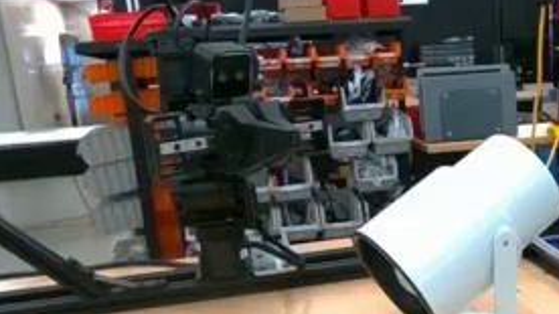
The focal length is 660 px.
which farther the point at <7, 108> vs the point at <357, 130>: The point at <7, 108>.
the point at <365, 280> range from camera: 75 centimetres.
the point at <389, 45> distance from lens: 225 centimetres.
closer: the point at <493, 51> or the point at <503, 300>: The point at <503, 300>.
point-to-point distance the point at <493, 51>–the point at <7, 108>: 351 centimetres.
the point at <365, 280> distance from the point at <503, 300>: 29 centimetres.
